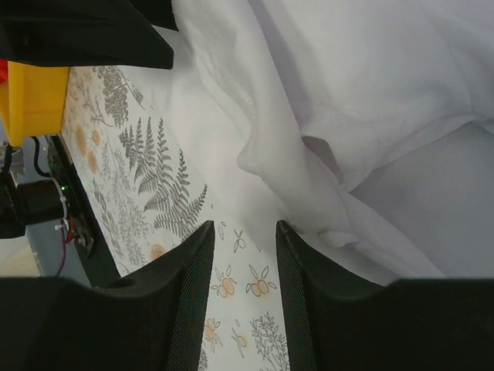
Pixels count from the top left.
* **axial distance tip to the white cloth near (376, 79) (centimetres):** 3.5
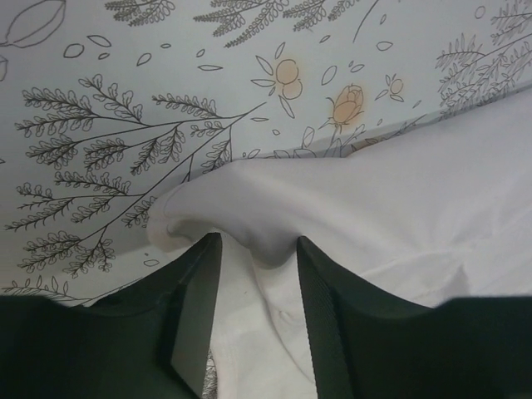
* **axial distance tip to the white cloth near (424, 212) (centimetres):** 5.1
